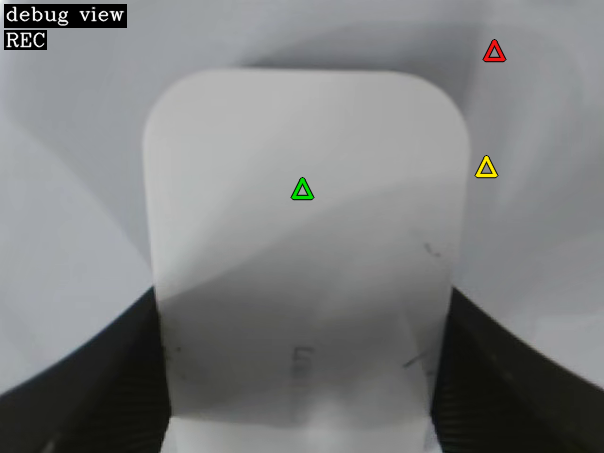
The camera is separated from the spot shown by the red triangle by 10.4 cm.
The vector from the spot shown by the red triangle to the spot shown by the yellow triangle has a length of 2.8 cm.
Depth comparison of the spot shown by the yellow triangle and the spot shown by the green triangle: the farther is the spot shown by the yellow triangle.
